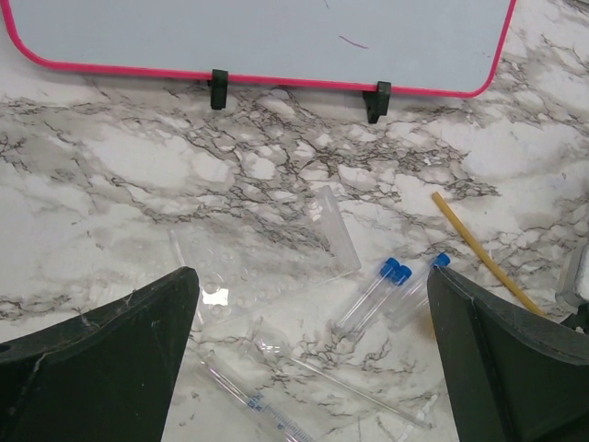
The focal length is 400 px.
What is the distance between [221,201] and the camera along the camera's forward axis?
1.137ft

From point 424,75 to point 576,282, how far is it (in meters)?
0.242

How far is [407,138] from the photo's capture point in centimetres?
40.7

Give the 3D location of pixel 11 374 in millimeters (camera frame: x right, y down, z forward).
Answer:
(-43, 23, 65)

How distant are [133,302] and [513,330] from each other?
3.67 inches

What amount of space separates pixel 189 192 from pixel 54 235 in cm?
10.1

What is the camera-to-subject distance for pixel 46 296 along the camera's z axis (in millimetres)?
300

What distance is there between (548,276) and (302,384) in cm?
28.5

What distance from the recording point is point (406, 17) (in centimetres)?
34.9

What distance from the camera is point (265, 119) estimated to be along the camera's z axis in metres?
0.378

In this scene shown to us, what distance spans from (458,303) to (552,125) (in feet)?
1.521

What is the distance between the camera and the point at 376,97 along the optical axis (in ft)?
1.236

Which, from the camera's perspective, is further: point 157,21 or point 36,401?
point 157,21

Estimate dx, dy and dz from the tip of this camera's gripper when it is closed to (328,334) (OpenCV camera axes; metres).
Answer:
(0.021, 0.075, 0.184)

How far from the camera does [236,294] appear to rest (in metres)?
0.327

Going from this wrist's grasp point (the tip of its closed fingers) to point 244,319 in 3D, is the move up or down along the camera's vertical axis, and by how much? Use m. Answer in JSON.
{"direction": "down", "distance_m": 0.058}

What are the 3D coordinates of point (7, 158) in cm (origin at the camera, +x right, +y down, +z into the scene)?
(-21.6, -4.7, 32.2)

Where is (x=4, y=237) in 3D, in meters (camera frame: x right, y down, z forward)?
(-0.208, 0.012, 0.306)

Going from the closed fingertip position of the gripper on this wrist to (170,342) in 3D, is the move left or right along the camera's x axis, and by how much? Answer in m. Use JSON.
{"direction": "left", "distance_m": 0.045}

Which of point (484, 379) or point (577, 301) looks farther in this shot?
point (577, 301)

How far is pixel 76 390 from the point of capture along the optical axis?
8.0cm

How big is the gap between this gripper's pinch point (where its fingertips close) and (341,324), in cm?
20.3

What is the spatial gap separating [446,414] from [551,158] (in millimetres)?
319

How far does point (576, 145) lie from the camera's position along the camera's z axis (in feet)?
1.509

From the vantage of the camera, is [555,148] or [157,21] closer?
[157,21]

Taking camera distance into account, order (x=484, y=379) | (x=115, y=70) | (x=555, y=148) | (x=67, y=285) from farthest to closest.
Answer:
1. (x=555, y=148)
2. (x=115, y=70)
3. (x=67, y=285)
4. (x=484, y=379)

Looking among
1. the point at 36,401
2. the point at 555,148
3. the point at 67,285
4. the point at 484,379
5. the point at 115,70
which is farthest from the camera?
the point at 555,148
